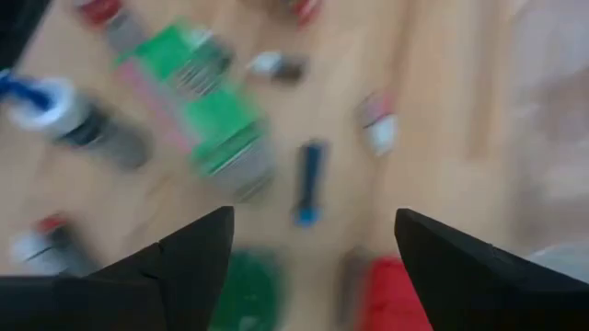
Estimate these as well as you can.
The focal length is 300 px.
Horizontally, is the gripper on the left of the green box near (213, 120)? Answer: no
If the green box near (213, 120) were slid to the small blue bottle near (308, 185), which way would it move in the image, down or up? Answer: down
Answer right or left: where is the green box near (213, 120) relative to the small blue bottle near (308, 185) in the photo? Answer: left
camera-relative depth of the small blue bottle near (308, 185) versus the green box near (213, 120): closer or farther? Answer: farther
